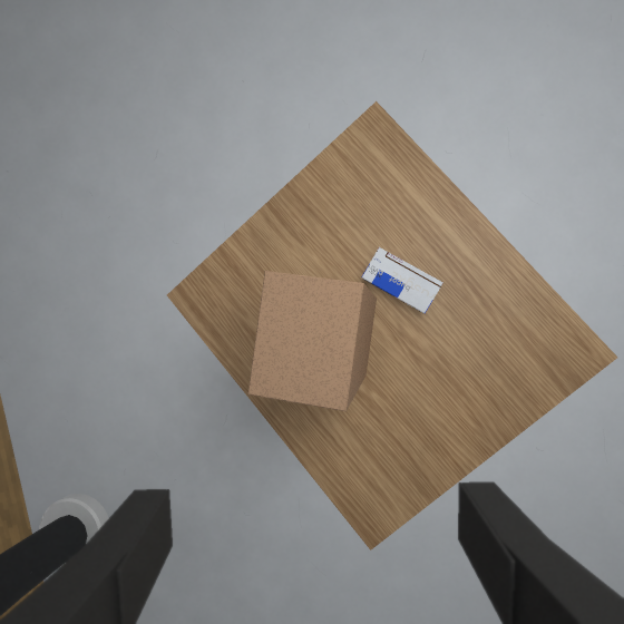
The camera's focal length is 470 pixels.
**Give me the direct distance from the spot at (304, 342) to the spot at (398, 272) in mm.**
236

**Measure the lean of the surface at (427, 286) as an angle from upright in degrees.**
90

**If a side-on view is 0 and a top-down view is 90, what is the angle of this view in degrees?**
80

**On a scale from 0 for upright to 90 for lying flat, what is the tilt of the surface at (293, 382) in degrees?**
90

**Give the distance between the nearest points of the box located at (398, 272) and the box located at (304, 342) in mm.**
12

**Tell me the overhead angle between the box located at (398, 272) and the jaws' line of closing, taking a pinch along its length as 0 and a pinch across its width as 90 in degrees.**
32

